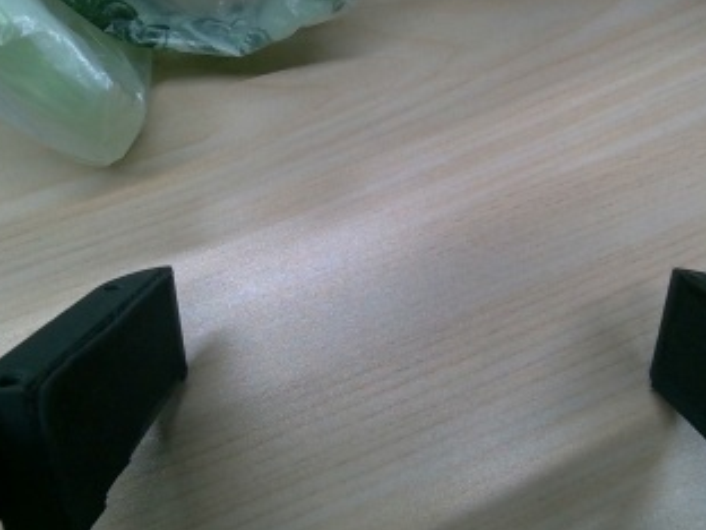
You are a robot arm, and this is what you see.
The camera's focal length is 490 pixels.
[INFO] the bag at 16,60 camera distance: 0.102 m
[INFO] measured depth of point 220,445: 0.096 m
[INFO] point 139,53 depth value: 0.134 m
